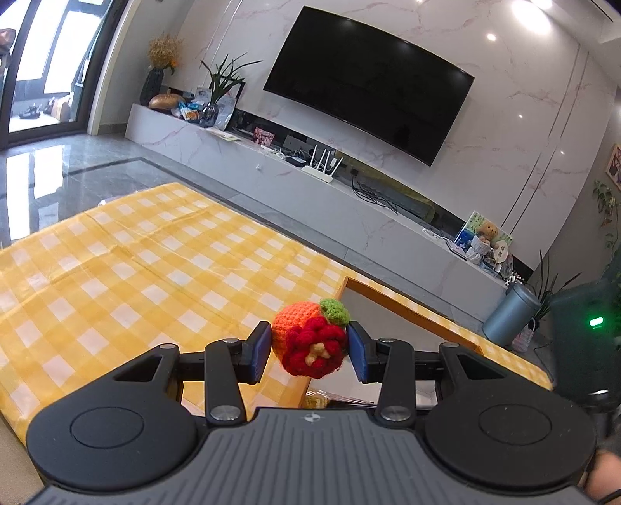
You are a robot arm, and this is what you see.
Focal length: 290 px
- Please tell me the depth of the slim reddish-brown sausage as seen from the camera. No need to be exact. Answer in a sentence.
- I don't see a slim reddish-brown sausage.
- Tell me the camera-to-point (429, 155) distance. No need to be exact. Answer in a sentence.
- Seen from the camera, point (429, 155) lies at a depth of 1.6 m.
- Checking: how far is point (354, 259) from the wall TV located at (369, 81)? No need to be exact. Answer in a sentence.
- In the real scene, point (354, 259) and the wall TV located at (369, 81) are separated by 1.1 m, point to point.
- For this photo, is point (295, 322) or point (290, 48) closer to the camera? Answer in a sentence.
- Between point (295, 322) and point (290, 48), the one more in the foreground is point (295, 322).
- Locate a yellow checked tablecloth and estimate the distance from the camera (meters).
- (136, 272), 0.4 m
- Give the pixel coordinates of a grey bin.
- (512, 318)
